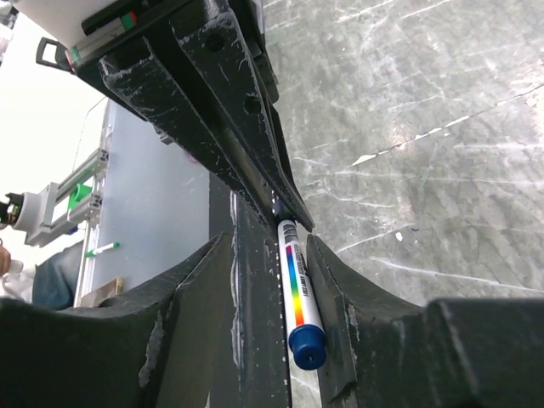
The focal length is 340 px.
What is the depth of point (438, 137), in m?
0.291
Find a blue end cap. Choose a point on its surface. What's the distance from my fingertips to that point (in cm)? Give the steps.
Where the fingertips would meet: pixel (266, 243), depth ≈ 14.9 cm
Blue end cap: pixel (307, 339), depth ≈ 10.3 cm
Forward = object depth - fingertip depth = 10.3 - 14.9 = -4.6 cm
Right of the fingertips ≈ 1.4 cm
Down from the fingertips ≈ 2.4 cm
Distance = sqrt(forward^2 + right^2 + down^2) = sqrt((-4.6)^2 + 1.4^2 + 2.4^2) = 5.4 cm
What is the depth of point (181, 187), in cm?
54.0
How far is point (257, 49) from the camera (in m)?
0.165
